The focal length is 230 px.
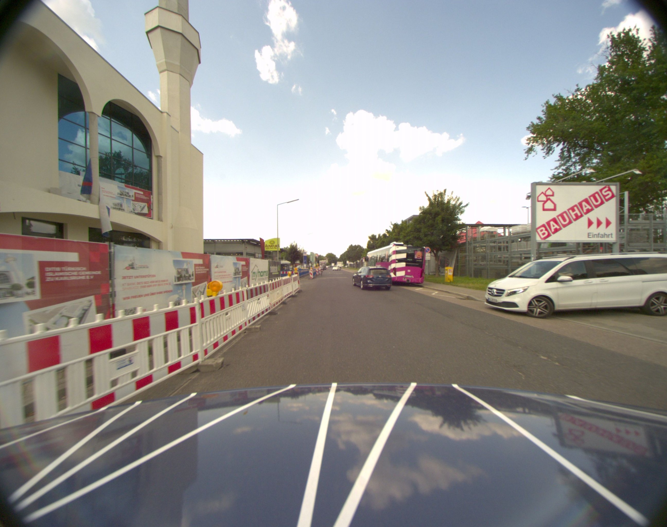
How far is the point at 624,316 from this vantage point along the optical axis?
7351mm

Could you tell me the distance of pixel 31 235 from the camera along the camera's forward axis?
33.2 feet

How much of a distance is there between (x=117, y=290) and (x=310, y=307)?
6.15 m

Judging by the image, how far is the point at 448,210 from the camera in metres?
24.1

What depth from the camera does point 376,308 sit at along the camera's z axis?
8.79 m

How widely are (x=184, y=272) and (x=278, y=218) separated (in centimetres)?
2031

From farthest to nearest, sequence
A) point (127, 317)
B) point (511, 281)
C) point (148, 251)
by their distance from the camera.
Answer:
point (148, 251) > point (511, 281) > point (127, 317)

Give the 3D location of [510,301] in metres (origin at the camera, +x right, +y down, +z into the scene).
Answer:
(5.58, 1.12, 7.44)

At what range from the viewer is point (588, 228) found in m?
11.5

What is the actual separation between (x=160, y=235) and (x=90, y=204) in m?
3.48

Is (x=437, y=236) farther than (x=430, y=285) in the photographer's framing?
Yes

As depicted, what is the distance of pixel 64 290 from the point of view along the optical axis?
3.35 metres

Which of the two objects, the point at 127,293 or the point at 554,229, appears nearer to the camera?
the point at 127,293

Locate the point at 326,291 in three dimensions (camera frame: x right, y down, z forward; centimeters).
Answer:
(-51, 162, 1511)

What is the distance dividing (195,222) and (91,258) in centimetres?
1859

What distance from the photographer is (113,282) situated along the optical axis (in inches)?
163

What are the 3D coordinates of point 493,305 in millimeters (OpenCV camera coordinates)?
(5455, 1348, 8069)

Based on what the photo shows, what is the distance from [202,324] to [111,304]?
179 cm

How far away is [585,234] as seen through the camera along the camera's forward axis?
11524mm

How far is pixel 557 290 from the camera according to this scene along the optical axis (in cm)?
708

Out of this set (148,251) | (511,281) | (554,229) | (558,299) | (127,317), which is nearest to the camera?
(127,317)

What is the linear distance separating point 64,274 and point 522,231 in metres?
24.3

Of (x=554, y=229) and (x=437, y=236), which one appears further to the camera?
(x=437, y=236)
